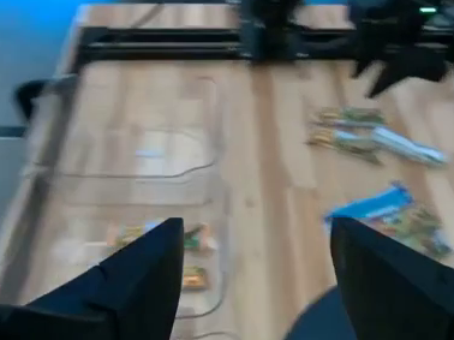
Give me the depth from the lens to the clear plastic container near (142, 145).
639 millimetres
